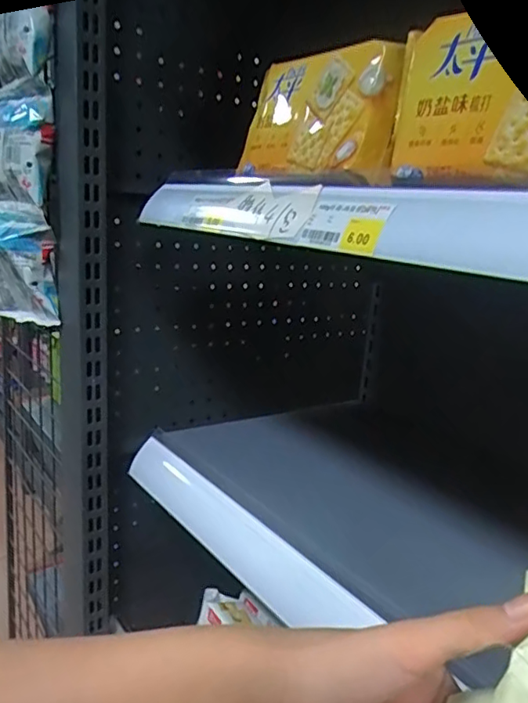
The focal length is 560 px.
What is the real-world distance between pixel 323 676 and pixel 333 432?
0.464 meters

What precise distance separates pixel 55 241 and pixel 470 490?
54.1 cm

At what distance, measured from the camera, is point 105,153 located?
54.4 cm

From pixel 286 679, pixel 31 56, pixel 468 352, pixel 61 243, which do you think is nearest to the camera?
pixel 286 679

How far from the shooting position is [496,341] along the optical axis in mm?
638

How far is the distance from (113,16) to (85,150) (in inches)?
5.63

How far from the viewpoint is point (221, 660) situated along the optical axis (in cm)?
23.7

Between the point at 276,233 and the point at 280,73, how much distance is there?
14.7 centimetres

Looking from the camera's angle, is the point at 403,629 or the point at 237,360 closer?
the point at 403,629

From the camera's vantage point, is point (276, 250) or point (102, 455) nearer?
point (102, 455)

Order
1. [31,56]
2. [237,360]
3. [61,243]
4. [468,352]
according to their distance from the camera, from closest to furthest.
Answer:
[31,56] < [61,243] < [468,352] < [237,360]

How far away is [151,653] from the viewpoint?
240mm

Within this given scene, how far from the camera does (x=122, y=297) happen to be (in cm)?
63.2

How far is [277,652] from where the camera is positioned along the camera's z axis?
238mm

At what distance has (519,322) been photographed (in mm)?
627

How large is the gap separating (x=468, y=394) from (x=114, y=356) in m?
0.409

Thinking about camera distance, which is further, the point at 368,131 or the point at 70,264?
the point at 70,264

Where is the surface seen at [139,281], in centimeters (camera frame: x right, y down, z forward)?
(-14.5, -8.2, 65.8)

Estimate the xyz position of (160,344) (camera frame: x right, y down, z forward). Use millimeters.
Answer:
(-126, -8, 690)

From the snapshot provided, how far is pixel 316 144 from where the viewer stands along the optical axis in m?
0.376

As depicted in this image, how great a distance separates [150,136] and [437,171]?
43.3 centimetres

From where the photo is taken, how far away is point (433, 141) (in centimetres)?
30.7

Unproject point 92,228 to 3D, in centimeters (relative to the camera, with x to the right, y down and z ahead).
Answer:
(-16.6, -11.9, 54.6)
